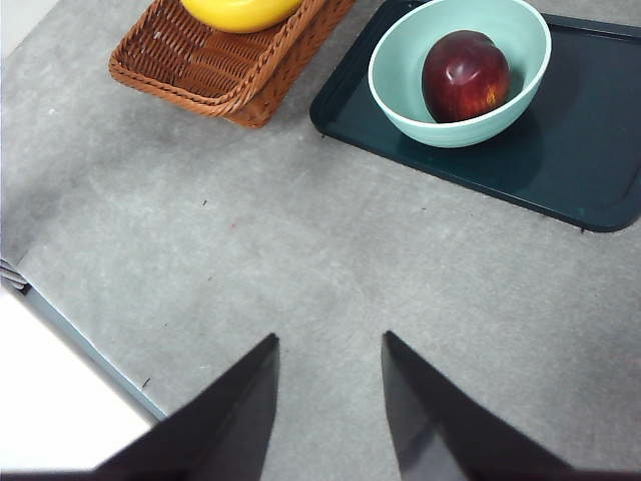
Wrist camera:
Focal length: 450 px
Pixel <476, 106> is 0.042 meters above the work surface.
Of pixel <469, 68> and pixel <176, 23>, pixel <469, 68> is higher.
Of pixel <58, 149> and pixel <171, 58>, pixel <58, 149> is lower.
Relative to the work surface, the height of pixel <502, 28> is 0.041 meters.
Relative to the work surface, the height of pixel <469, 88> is 0.053 meters.
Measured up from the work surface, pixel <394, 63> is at 0.043 meters.
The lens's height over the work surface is 0.297 meters.
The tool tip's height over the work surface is 0.180 meters.
